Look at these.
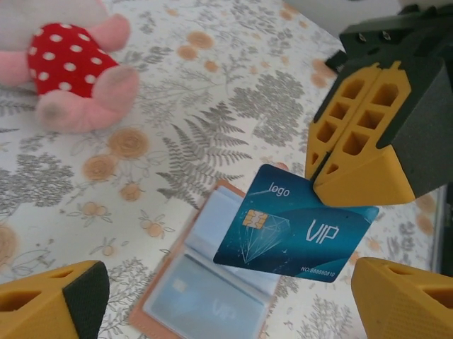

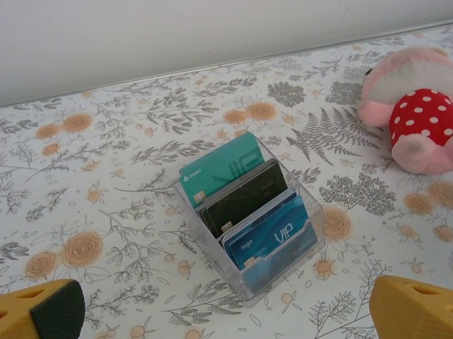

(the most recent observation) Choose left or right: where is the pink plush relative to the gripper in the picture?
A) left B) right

B) right

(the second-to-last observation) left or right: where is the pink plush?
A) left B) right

A) left

